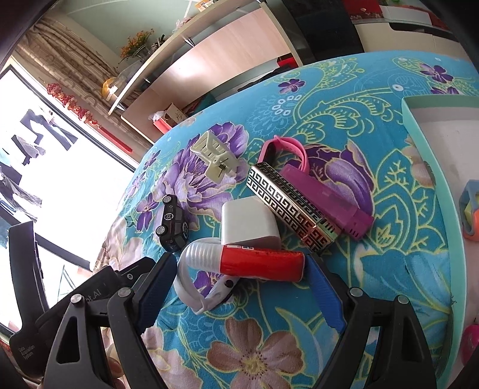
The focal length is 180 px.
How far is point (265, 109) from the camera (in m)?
0.230
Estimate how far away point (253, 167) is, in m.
0.133
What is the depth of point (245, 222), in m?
0.128
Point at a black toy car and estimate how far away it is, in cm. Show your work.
Pixel: (173, 231)
Opposite edges: (161, 221), (188, 227)
Size in pixels = √((188 - 161)² + (227 - 221)²) = 28 px
True size ≈ 3.0 cm
Depth = focal length · true size / size in pixels = 180 · 3.0 / 28 = 19.3 cm
